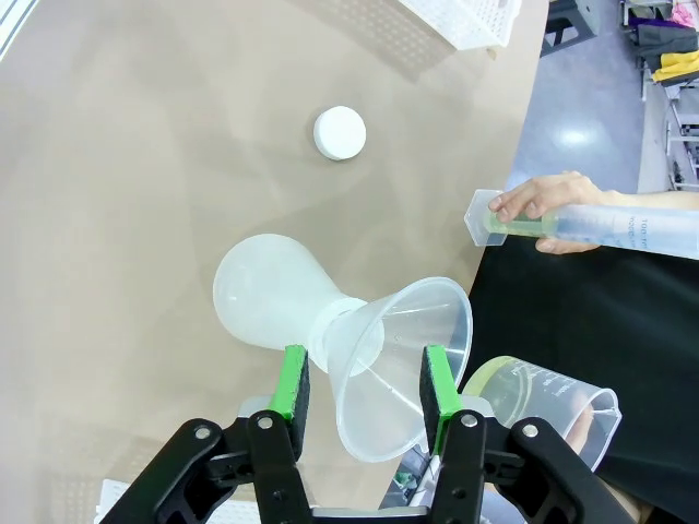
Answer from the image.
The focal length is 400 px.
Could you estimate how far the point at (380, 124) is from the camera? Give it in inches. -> About 16.2 in.
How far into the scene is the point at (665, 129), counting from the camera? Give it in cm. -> It's 320.7 cm away.
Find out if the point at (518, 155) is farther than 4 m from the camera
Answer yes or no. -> No.
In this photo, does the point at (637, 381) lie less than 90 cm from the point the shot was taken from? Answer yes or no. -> Yes.
